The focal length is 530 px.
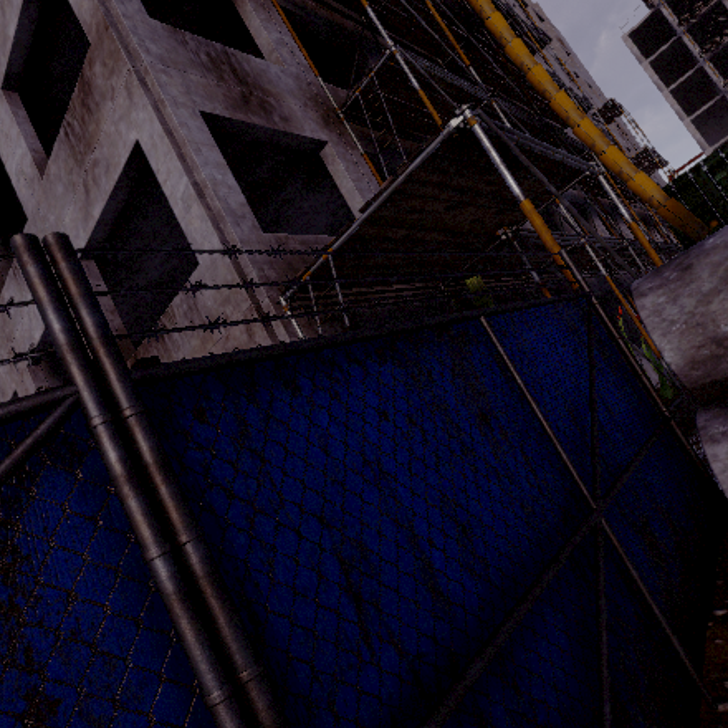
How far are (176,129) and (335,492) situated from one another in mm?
7329

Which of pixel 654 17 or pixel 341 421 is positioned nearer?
pixel 341 421

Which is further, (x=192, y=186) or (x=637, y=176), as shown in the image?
(x=637, y=176)

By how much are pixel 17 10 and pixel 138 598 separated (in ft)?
39.3

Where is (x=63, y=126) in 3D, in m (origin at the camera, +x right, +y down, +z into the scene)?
(-5.13, -4.02, 9.02)

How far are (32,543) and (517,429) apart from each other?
2.05 m

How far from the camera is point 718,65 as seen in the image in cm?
6046

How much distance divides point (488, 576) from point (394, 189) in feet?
14.4

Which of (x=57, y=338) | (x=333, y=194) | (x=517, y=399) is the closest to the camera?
(x=57, y=338)

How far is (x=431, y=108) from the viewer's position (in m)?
9.38

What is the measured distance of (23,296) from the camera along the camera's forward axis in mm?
11268

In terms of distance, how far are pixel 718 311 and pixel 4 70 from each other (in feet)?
40.5

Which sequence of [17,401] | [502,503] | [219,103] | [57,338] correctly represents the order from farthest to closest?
1. [219,103]
2. [502,503]
3. [57,338]
4. [17,401]

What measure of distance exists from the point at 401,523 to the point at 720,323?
10.3 feet

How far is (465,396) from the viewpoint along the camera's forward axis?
2.39 metres

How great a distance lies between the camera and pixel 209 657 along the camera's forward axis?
3.46 feet

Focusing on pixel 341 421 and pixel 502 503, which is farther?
pixel 502 503

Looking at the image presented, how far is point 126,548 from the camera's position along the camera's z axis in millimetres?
1141

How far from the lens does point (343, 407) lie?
1815mm

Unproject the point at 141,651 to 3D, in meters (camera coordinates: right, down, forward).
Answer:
(-0.48, 0.62, 1.10)

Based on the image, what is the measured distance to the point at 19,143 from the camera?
1017 centimetres

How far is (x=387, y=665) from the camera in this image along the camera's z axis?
1.41m

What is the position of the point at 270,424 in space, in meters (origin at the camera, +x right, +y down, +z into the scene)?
(-0.28, 0.18, 1.56)
